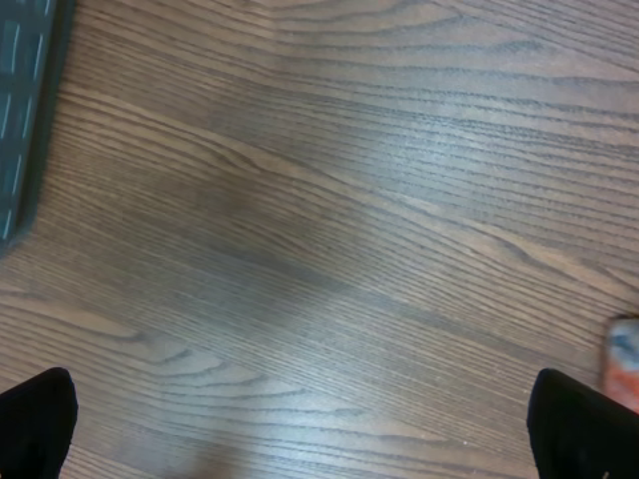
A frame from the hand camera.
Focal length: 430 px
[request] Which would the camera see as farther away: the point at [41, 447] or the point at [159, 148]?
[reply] the point at [159, 148]
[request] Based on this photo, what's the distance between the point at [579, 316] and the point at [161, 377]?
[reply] 0.316 m
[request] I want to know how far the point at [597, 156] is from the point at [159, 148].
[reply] 0.297 m
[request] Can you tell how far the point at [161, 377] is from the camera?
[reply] 0.335 m
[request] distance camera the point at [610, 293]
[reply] 0.314 m
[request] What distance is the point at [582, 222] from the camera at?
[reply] 0.305 m
